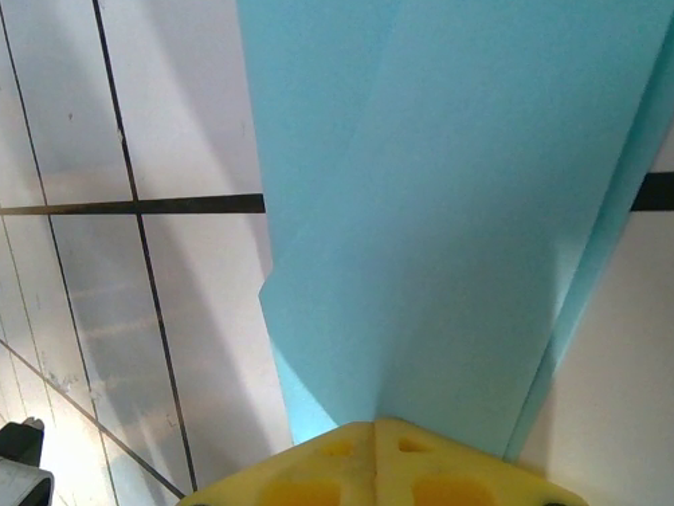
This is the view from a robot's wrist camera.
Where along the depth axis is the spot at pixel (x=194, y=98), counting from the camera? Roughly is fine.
From where the picture was taken, the spot at pixel (x=194, y=98) is about 0.12 m away.
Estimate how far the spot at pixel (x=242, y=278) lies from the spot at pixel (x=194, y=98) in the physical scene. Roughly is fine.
As the crow flies, the spot at pixel (x=194, y=98) to the spot at pixel (x=242, y=278) is 0.04 m.
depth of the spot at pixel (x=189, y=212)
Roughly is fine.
The distance from the camera to the spot at pixel (x=189, y=212) is 0.13 m.
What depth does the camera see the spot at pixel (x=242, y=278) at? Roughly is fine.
The spot at pixel (x=242, y=278) is at a depth of 0.12 m.
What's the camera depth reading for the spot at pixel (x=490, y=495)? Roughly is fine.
The distance from the camera to the spot at pixel (x=490, y=495) comes out to 0.07 m.
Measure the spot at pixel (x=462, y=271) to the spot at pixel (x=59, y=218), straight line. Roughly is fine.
A straight line from the spot at pixel (x=462, y=271) to the spot at pixel (x=59, y=218) would be 0.20 m long.
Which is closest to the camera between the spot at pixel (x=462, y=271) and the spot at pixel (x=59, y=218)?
Of the spot at pixel (x=462, y=271) and the spot at pixel (x=59, y=218), the shallower in depth is the spot at pixel (x=462, y=271).
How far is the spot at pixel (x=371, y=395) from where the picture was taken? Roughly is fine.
Along the camera's viewing axis, the spot at pixel (x=371, y=395) is 0.09 m out.
